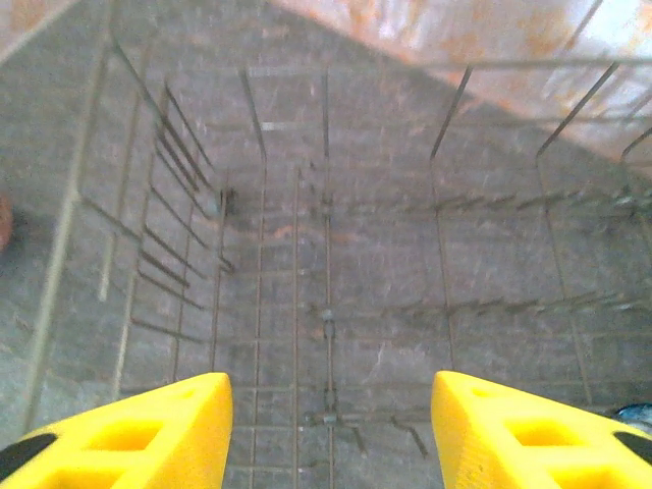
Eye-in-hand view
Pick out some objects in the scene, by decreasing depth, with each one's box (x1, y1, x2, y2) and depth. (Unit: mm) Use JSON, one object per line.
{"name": "metal wire dish rack", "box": [22, 2, 652, 488], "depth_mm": 427}
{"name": "red round object", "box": [0, 195, 13, 253], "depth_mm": 407}

